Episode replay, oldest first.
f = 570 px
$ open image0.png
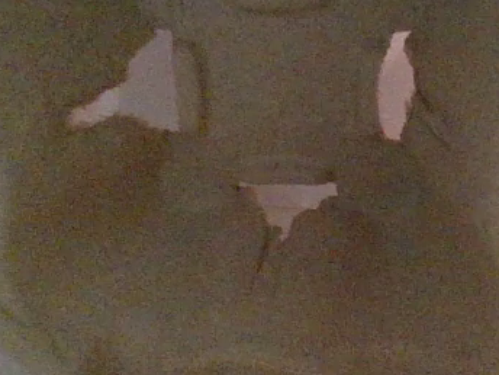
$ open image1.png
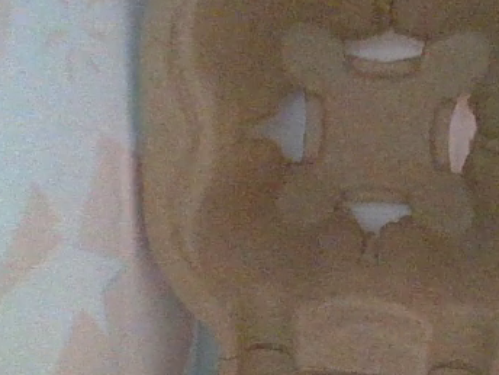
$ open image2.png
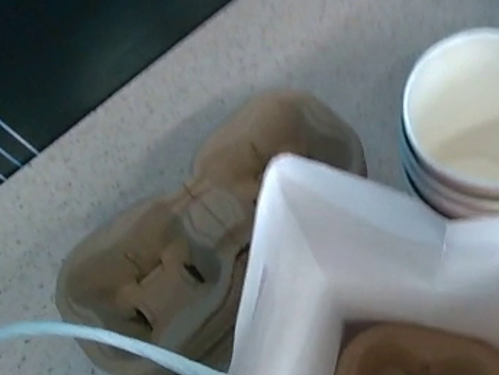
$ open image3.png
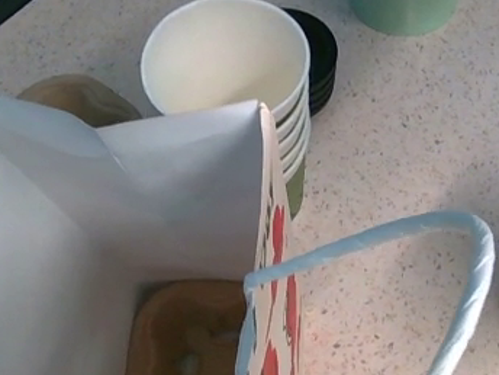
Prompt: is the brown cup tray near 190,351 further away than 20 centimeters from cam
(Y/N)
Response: Y

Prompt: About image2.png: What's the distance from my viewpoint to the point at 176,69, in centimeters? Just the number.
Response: 55.4

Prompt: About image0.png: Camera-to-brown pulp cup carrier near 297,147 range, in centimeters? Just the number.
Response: 11.0

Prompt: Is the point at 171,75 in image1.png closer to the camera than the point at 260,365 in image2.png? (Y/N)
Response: Y

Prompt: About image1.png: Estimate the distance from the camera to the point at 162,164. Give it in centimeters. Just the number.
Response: 12.3

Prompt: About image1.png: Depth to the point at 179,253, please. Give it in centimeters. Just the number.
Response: 12.3

